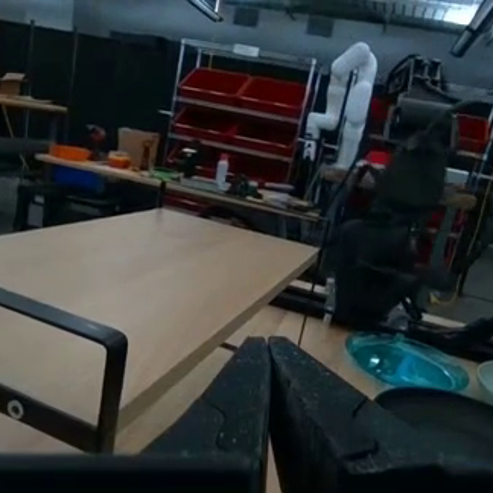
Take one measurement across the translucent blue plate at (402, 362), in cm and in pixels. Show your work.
Real size ≈ 14.3 cm
Edges: (352, 356), (460, 366)
Size in pixels = √((460 − 352)² + (366 − 356)²) = 108 px
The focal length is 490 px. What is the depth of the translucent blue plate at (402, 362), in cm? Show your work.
Distance = focal length × real size ÷ size in pixels = 490 × 14.3 ÷ 108 = 64.9 cm
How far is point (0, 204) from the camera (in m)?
4.213
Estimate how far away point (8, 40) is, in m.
4.059
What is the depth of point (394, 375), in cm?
61.0
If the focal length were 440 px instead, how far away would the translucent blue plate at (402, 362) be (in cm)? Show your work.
Distance = focal length × real size ÷ size in pixels = 440 × 14.3 ÷ 108 = 58.3 cm
